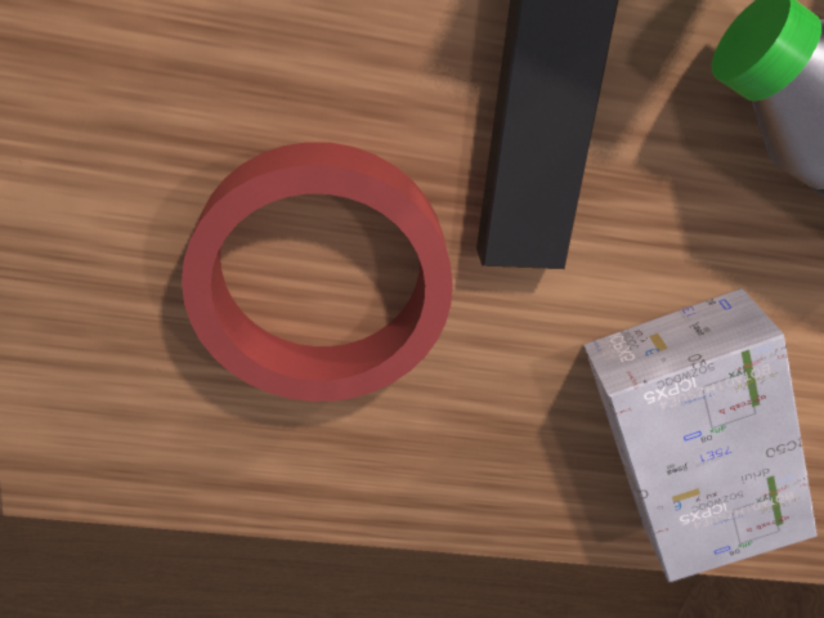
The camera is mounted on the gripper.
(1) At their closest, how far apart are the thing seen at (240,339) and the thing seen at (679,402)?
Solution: 6.7 cm
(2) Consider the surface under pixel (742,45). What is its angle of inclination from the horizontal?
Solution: 90°
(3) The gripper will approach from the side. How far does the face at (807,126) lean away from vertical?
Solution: 44°
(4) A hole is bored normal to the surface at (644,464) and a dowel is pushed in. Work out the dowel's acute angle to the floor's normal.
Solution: 0°
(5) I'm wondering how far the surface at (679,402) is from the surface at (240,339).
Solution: 16.9 cm
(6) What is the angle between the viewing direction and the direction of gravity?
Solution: 30°
